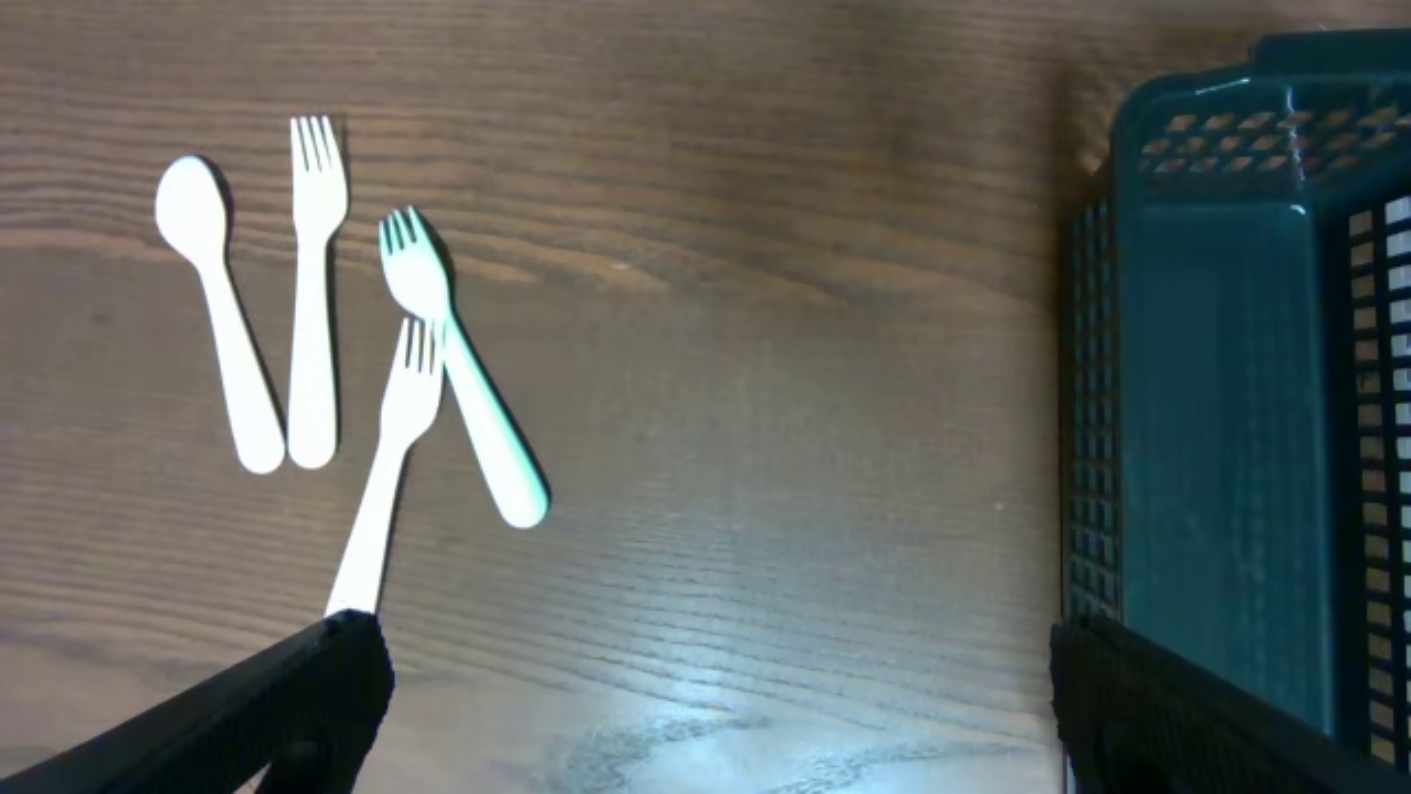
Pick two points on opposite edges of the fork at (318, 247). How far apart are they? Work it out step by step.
Real span ≈ 16.8 cm
Endpoints: (317, 466), (320, 118)
Apparent span = √((320 - 317)² + (466 - 118)²) = 348 px
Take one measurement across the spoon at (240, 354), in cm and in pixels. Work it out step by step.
Real span ≈ 15.8 cm
Endpoints: (174, 165), (279, 464)
Apparent span = √((279 - 174)² + (464 - 165)²) = 317 px
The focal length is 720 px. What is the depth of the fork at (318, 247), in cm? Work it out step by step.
Distance from the camera = focal length · real span / apparent span = 720 · 16.8 / 348 = 34.8 cm
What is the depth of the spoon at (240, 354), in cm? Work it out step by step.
Distance from the camera = focal length · real span / apparent span = 720 · 15.8 / 317 = 35.9 cm
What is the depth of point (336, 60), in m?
0.346
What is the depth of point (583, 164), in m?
0.330
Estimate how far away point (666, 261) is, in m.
0.323
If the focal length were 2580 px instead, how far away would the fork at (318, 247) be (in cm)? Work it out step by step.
Distance from the camera = focal length · real span / apparent span = 2580 · 16.8 / 348 = 124.6 cm
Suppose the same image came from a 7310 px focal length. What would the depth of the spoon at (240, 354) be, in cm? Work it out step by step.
Distance from the camera = focal length · real span / apparent span = 7310 · 15.8 / 317 = 364.3 cm
